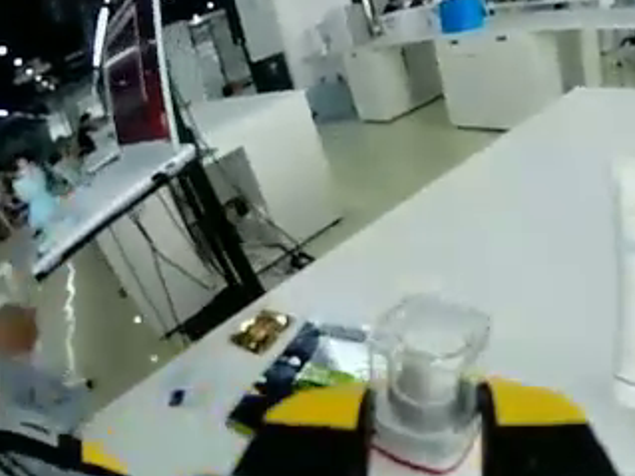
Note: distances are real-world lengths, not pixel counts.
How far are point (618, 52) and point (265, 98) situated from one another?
11.787 feet

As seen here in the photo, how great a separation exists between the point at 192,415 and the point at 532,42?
2688mm

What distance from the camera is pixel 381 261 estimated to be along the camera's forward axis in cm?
49.2

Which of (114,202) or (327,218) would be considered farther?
(327,218)

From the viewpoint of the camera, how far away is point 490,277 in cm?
39.5

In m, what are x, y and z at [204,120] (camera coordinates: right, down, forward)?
(-0.686, -0.657, 2.318)

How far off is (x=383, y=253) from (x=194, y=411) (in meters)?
0.289

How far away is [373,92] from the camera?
369.6 cm

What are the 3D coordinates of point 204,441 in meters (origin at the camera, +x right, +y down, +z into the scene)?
(-0.114, 0.185, 0.344)

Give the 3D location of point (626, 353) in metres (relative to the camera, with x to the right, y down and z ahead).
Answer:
(0.177, 0.075, 0.192)

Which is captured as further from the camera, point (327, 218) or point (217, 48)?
point (217, 48)

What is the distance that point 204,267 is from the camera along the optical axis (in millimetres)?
1961

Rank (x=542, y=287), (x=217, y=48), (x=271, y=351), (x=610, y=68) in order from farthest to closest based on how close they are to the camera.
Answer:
(x=217, y=48), (x=610, y=68), (x=271, y=351), (x=542, y=287)

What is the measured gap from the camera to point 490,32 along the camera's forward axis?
7.793ft

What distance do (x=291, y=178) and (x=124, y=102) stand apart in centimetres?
148.0

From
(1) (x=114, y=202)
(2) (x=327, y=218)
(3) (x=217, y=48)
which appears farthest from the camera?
(3) (x=217, y=48)

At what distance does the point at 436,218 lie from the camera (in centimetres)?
53.2

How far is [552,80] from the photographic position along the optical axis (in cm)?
234.8

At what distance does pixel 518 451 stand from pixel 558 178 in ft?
1.759

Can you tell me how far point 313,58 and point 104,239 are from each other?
3470 millimetres

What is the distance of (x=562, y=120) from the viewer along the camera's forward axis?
2.223ft

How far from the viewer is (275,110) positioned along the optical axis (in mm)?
1932

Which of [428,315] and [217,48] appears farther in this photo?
[217,48]
